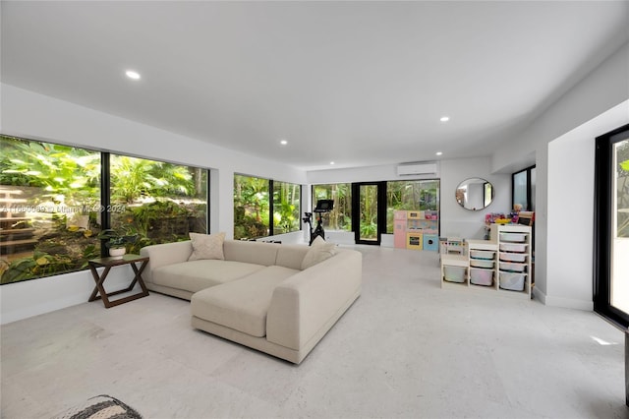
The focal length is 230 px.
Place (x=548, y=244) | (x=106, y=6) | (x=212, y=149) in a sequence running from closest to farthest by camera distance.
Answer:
(x=106, y=6)
(x=548, y=244)
(x=212, y=149)

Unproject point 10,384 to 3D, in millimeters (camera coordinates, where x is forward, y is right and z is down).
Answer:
(1595, -2075, 1190)

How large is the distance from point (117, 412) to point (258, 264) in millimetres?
2566

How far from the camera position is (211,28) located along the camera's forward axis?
1584 mm

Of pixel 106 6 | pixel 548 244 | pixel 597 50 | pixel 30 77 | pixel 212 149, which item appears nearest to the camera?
pixel 106 6

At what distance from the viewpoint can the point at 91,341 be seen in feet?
6.79

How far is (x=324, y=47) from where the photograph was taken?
1770 mm

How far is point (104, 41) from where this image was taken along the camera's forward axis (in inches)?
67.4

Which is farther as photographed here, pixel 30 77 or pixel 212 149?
pixel 212 149

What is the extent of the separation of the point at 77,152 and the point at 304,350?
12.1 feet

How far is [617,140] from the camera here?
2340 millimetres

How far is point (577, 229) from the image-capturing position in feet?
8.75

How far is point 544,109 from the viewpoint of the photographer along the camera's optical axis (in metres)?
2.86

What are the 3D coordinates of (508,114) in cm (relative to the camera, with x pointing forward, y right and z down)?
(303, 252, -123)

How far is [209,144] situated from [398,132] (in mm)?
3443

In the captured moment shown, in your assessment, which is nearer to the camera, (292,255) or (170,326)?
(170,326)

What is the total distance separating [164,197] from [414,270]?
4635mm

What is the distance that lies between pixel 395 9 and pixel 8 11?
7.82 feet

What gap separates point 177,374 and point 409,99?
131 inches

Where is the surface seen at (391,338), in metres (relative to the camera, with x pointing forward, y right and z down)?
(2.11, 0.70, 1.17)

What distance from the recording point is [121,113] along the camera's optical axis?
10.0 ft

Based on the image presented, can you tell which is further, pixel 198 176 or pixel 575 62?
pixel 198 176

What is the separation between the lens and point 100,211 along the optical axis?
10.5 ft
